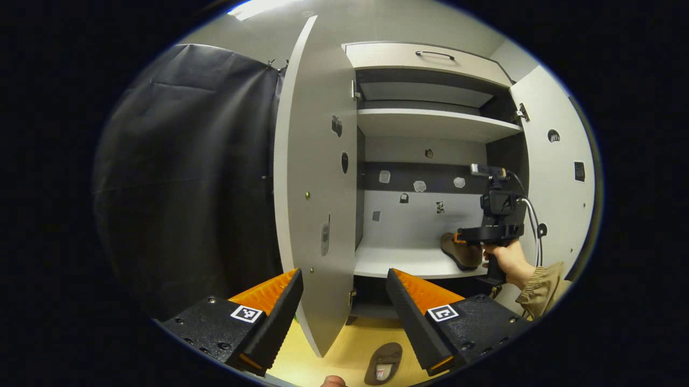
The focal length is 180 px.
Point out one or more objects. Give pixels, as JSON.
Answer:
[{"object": "drawer", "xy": [425, 56]}]

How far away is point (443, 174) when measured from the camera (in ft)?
1.863

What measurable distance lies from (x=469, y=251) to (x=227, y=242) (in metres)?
0.800

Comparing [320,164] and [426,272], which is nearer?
[320,164]

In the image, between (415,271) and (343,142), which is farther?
(415,271)

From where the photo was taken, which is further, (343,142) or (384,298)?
(384,298)

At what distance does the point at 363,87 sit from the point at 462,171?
1.627 ft

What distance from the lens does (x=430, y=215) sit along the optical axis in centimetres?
60.1

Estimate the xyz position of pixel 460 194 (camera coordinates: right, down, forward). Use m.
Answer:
(0.444, -0.012, 0.555)

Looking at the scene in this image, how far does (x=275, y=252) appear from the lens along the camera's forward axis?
0.755m

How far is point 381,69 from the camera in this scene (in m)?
0.333

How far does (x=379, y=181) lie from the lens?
648 millimetres

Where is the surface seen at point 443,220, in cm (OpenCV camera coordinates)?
(38.4, 10.5, 58.5)

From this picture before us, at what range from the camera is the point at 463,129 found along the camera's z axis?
387 millimetres

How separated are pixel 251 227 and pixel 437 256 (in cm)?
71.1

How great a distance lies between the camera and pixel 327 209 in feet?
0.719

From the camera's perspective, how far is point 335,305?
268 mm

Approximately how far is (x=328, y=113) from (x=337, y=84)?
0.284 feet
